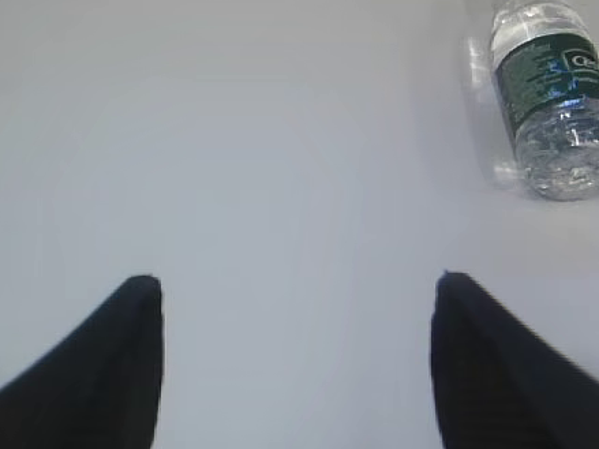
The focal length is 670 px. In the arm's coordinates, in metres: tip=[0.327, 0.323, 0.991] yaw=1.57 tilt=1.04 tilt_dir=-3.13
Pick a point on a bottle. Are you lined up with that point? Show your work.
Bottle: pixel (573, 141)
Spot straight below the gripper: below the image
Gap right in the image ≈ 0.147 m
Gap up in the image ≈ 0.175 m
Image right, in the arm's axes = (cos(yaw), sin(yaw)) = (cos(1.57), sin(1.57)) = (0.001, 1.000)
Image up, in the arm's axes = (-sin(yaw), cos(yaw)) = (-1.000, 0.001)
Move = gap right · image right + gap up · image up = 0.147 · (0.001, 1.000) + 0.175 · (-1.000, 0.001) = (-0.175, 0.147) m
Target = tip + move = (0.327, 0.323) + (-0.175, 0.147) = (0.152, 0.470) m
Length of the move = √((-0.175)² + 0.147²) = 0.229 m
Lined up (within 0.02 m)? 0.229 ≥ 0.02, so no
